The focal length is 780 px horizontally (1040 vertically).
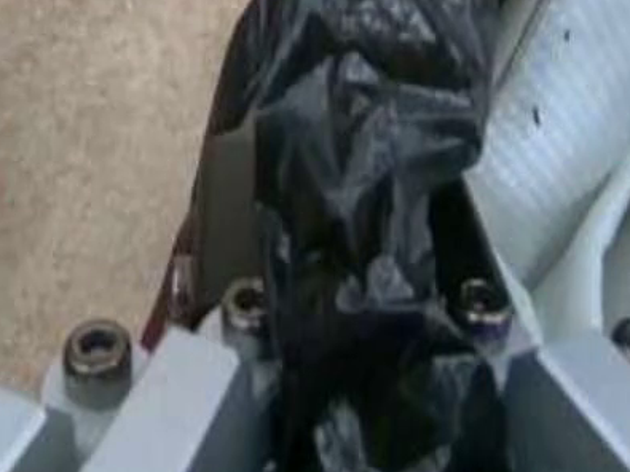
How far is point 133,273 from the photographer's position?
1.148 ft

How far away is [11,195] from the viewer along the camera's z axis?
0.341 meters

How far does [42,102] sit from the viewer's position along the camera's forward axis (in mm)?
354

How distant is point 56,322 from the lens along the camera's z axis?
1.101 feet

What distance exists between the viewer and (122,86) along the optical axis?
36.6cm

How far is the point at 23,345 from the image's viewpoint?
33.0 cm

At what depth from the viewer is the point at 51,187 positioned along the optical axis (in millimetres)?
347
